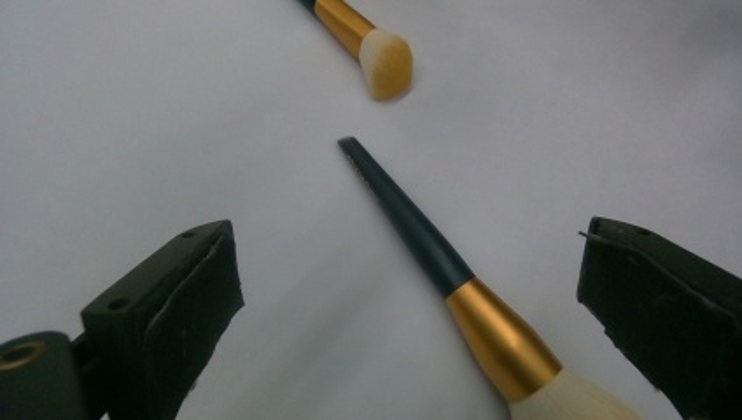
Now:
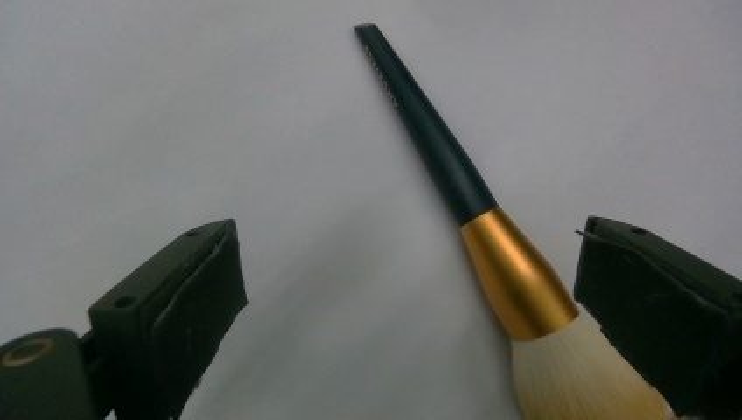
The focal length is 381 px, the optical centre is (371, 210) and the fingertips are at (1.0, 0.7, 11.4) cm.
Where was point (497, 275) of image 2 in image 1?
[483, 340]
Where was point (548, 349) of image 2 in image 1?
[539, 405]
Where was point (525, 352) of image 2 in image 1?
[521, 412]
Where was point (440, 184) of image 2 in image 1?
[422, 262]
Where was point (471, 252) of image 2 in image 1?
[457, 321]
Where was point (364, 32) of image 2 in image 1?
[346, 144]
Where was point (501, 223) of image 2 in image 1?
[480, 292]
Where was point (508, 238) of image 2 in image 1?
[488, 305]
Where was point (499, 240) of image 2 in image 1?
[481, 307]
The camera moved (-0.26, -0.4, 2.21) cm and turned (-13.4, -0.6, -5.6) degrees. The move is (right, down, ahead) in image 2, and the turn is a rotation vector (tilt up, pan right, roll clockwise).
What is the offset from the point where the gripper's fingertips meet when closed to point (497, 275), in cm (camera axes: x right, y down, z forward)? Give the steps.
In image 1: (483, 340)
Lens distortion: small
Without the rotation = (483, 340) rotated by (13.4, 0.6, 5.6) degrees = (473, 256)
Disparity in x = 473 − 497 = -24 px
Pixels from centre = 473 − 371 = 102 px
Depth = (focal length × move right − pixels from centre × move ahead) / disparity = (381 × (-0.26) − 102 × 2.21) / (-24) = (-99.06 − 225.42) / (-24) = -324.48 / (-24) = 13.5 cm
Right of the camera = (x − centre x) × depth / focal length = (497 − 371) × 13.5 / 381 = 4.5 cm
Down from the camera = (y − centre y) × depth / focal length = (275 − 210) × 13.5 / 381 = 2.3 cm
Offset = (right, down, depth) − fingertips = (4.5, 2.3, 13.5) − (1.0, 0.7, 11.4) = (3.5, 1.6, 2.1) cm
Between the fingers? no
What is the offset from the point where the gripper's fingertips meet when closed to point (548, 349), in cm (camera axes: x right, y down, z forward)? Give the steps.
In image 1: (539, 405)
Lens distortion: small
Without the rotation = (539, 405) rotated by (13.4, 0.6, 5.6) degrees = (515, 317)
Disparity in x = 515 − 548 = -33 px
Pixels from centre = 515 − 371 = 144 px
Depth = (focal length × move right − pixels from centre × move ahead) / disparity = (381 × (-0.26) − 144 × 2.21) / (-33) = (-99.06 − 318.24) / (-33) = -417.3 / (-33) = 12.6 cm
Right of the camera = (x − centre x) × depth / focal length = (548 − 371) × 12.6 / 381 = 5.9 cm
Down from the camera = (y − centre y) × depth / focal length = (349 − 210) × 12.6 / 381 = 4.6 cm
Offset = (right, down, depth) − fingertips = (5.9, 4.6, 12.6) − (1.0, 0.7, 11.4) = (4.9, 3.9, 1.2) cm
Between the fingers? no
